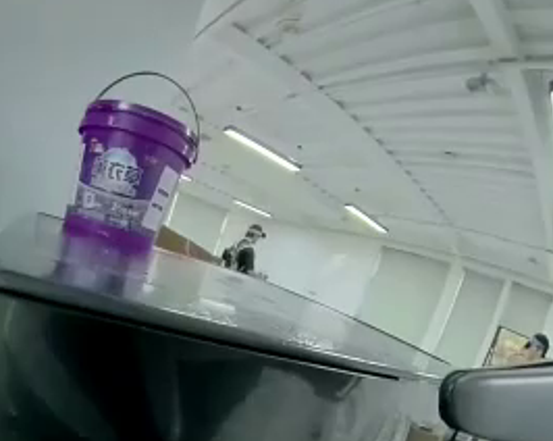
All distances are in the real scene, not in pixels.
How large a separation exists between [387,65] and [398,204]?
2.68m

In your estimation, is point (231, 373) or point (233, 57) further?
point (233, 57)

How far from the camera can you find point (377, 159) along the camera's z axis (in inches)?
152.53

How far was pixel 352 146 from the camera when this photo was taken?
3807 mm

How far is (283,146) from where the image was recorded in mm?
4337

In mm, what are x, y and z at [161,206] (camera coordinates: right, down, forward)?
(-148, -22, 403)

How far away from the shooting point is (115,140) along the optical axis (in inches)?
13.87

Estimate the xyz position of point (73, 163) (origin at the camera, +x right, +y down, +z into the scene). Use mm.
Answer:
(-889, -312, 1261)

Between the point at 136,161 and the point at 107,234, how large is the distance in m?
0.10

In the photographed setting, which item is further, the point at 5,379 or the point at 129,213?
the point at 129,213

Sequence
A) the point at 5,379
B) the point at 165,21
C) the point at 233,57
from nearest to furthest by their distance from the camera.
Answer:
the point at 5,379
the point at 165,21
the point at 233,57

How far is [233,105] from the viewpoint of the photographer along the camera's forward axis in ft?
11.88

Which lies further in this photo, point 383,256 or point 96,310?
point 383,256

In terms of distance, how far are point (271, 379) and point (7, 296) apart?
3.87 inches

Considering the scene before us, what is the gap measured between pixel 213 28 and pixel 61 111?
142.7 cm

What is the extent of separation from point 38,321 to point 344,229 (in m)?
6.71

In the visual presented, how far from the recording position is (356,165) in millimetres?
4198

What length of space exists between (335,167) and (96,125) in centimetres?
424.4

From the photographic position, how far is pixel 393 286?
19.728 ft

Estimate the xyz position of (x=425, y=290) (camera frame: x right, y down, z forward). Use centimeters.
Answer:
(264.0, 108.7, 567.8)

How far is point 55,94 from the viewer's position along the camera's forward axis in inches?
45.39

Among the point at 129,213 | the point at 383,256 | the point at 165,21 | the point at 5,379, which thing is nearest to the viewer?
the point at 5,379

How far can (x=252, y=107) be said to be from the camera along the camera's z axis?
3587 mm
